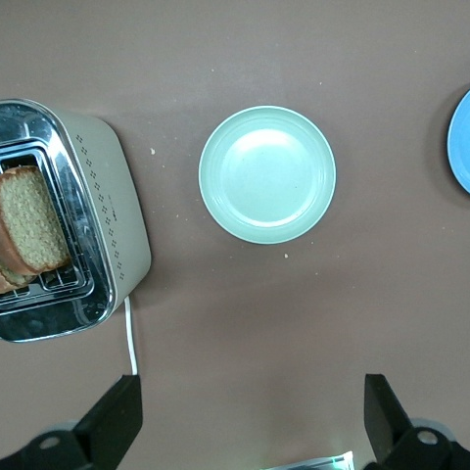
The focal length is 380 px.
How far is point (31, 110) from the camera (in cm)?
36.3
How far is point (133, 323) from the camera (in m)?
0.605
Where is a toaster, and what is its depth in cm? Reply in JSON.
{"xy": [75, 151], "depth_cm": 38.6}
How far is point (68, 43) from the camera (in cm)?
51.4
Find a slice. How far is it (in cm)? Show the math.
Location: (19, 217)
Endpoints: (4, 174), (39, 273)
Size in pixels = √((39 − 4)² + (273 − 174)²) = 105 px
Actual size ≈ 9.9 cm
Depth = focal length × actual size ÷ size in pixels = 380 × 9.9 ÷ 105 = 35.8 cm
